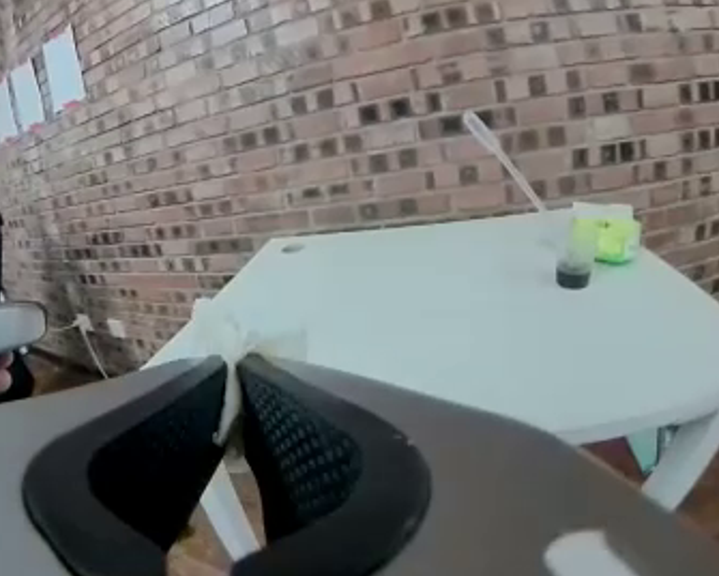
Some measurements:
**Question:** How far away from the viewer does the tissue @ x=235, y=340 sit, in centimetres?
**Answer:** 11.1 centimeters

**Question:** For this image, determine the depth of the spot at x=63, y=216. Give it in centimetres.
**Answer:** 93.6 centimeters

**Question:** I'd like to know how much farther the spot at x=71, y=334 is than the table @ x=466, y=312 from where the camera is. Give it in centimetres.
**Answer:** 75.8 centimeters

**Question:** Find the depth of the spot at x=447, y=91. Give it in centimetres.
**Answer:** 68.5 centimeters

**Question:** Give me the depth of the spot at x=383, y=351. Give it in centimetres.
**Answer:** 43.9 centimeters

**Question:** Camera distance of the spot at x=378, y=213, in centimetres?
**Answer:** 83.4 centimeters

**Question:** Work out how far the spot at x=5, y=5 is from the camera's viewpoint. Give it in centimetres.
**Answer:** 45.3 centimeters

